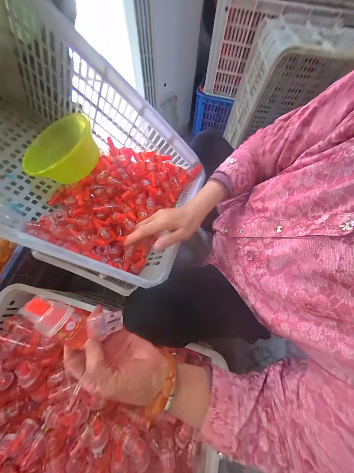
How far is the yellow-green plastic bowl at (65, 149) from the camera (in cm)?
45.2
